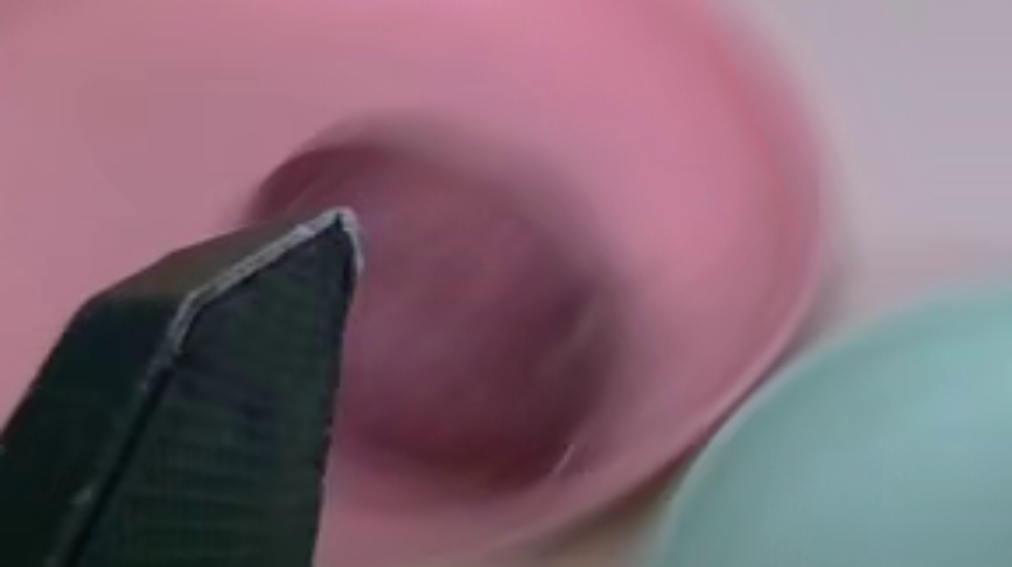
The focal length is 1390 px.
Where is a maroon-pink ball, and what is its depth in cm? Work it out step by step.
Pixel: (477, 348)
Opposite edges: (395, 135), (516, 482)
Size in pixels = sqrt((516 - 395)**2 + (482 - 135)**2) = 367 px
Actual size ~ 5.7 cm
Distance = focal length * actual size / size in pixels = 1390 * 5.7 / 367 = 21.6 cm
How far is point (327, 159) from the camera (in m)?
0.215
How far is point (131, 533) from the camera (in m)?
0.065
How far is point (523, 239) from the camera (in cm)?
21.1
